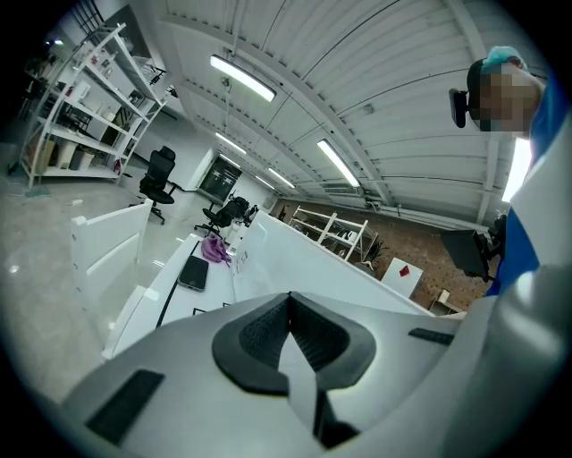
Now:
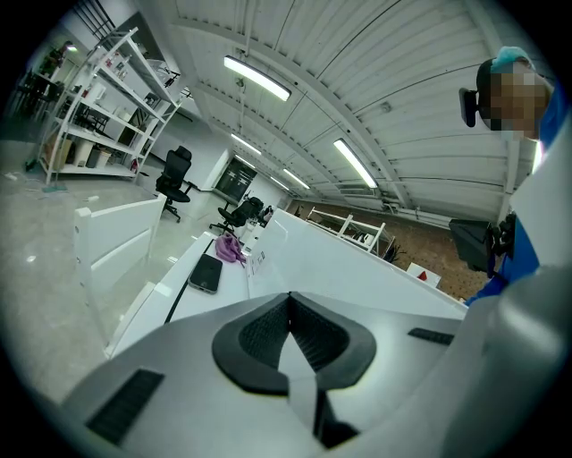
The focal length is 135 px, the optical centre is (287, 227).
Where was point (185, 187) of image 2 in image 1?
[169, 188]
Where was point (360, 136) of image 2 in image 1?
[343, 137]
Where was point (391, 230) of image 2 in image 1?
[374, 227]
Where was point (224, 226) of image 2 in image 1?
[209, 227]
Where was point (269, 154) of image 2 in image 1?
[254, 153]
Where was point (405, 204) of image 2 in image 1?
[387, 202]
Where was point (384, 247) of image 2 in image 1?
[368, 243]
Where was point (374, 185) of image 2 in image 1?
[356, 184]
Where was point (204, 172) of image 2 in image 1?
[188, 171]
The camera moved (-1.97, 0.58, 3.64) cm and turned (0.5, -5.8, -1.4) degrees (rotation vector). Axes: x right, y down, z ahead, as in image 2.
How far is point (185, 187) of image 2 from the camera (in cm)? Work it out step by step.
In image 1: (169, 188)
Lens distortion: too large to triangulate
Depth ≈ 399.0 cm
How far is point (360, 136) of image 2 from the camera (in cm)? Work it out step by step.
In image 1: (343, 137)
Lens distortion: too large to triangulate
Depth ≈ 172.1 cm
